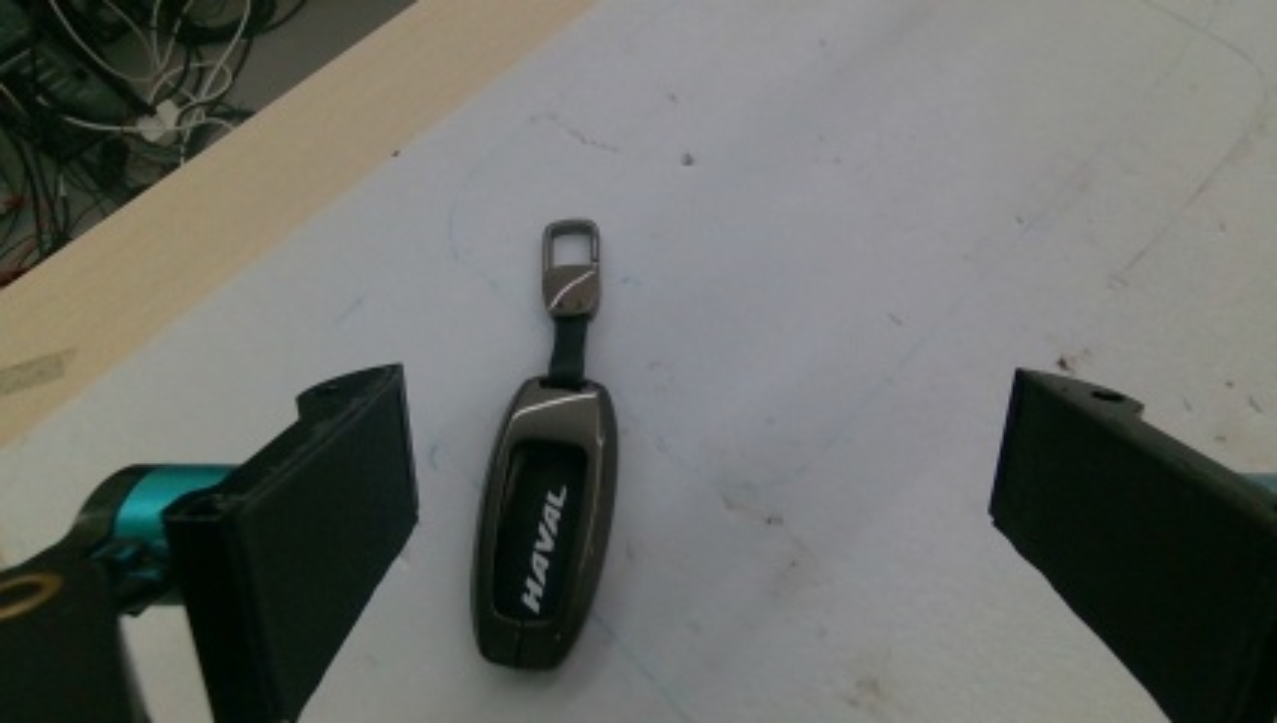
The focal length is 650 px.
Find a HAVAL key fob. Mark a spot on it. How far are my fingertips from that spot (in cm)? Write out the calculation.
Where the fingertips would meet: at (697, 398), depth ≈ 11.2 cm
HAVAL key fob: at (552, 468), depth ≈ 20.1 cm
Ahead = object depth - fingertip depth = 20.1 - 11.2 = 8.9 cm
Right of the fingertips ≈ -3.6 cm
Down from the fingertips ≈ 2.7 cm
Distance = √(ahead² + right² + down²) = √(8.9² + (-3.6)² + 2.7²) = 10.0 cm
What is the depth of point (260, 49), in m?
1.200
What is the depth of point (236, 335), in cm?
24.4
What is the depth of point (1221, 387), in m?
0.212
